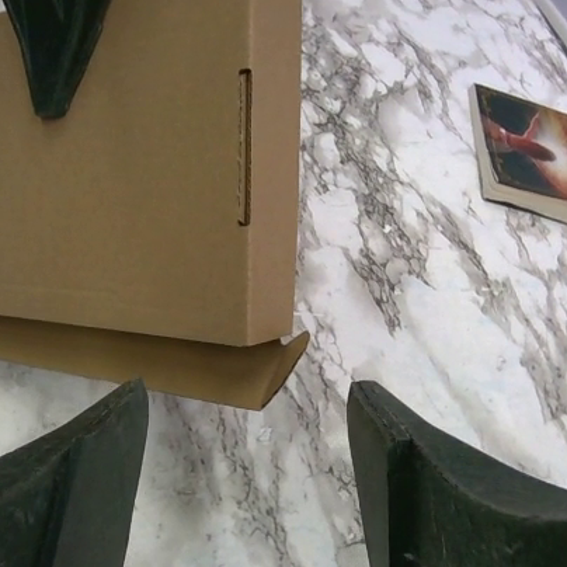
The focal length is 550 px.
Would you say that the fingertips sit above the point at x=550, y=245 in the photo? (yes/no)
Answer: No
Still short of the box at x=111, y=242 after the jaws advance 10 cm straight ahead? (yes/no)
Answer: No
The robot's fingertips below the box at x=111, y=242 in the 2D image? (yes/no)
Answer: Yes
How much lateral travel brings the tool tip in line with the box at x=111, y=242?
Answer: 0.054 m to the left
